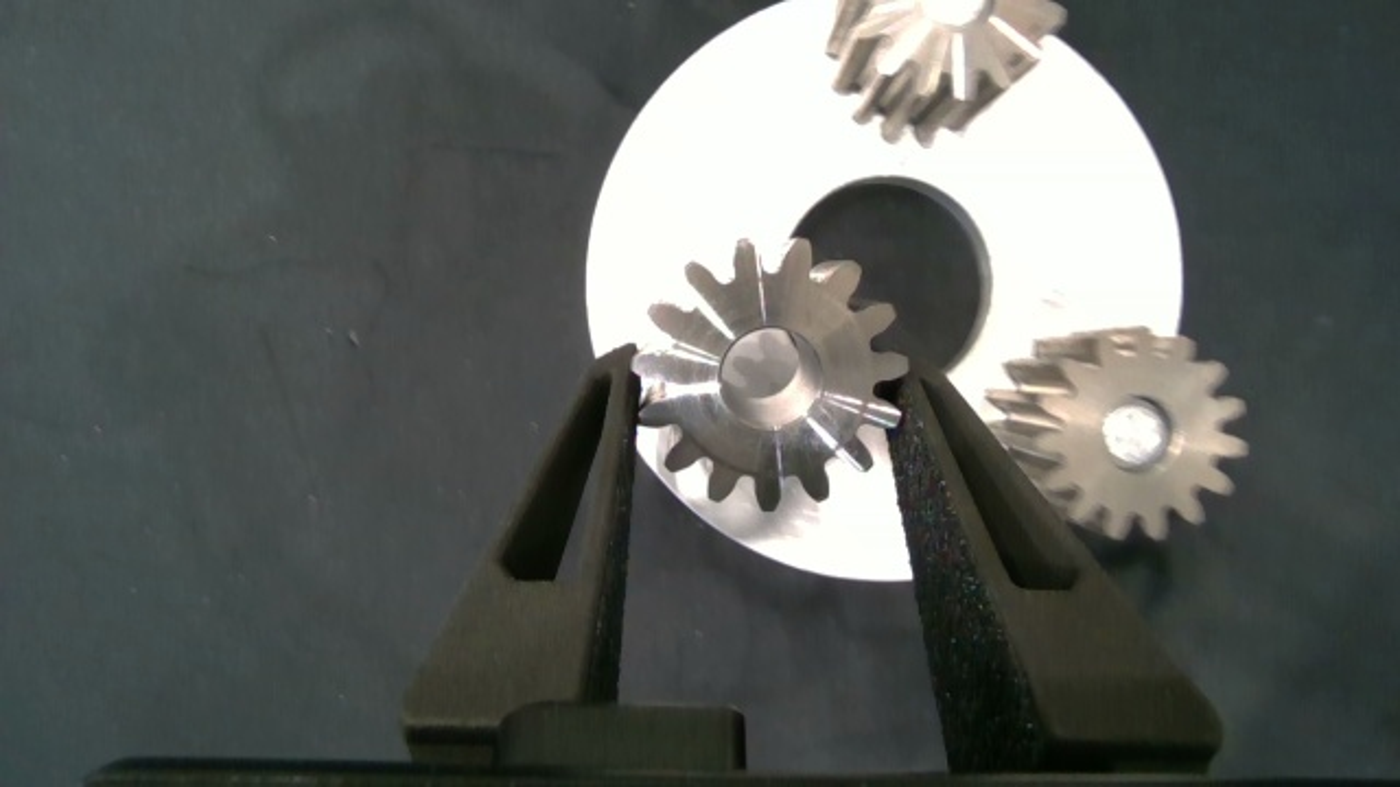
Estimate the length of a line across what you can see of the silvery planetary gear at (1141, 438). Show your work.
Actual span ≈ 4.4 cm
Edge pixels: (1044, 341), (1197, 494)
Span in the image = √((1197 - 1044)² + (494 - 341)²) = 216 px
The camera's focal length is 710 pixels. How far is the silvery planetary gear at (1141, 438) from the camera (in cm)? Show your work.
Distance = focal length × actual span / span in the image = 710 × 4.4 / 216 = 14.5 cm
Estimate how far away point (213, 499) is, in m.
0.176
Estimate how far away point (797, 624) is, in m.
0.179
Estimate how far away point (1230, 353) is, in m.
0.178
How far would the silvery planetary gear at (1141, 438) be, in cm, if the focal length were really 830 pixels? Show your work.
Distance = focal length × actual span / span in the image = 830 × 4.4 / 216 = 16.9 cm
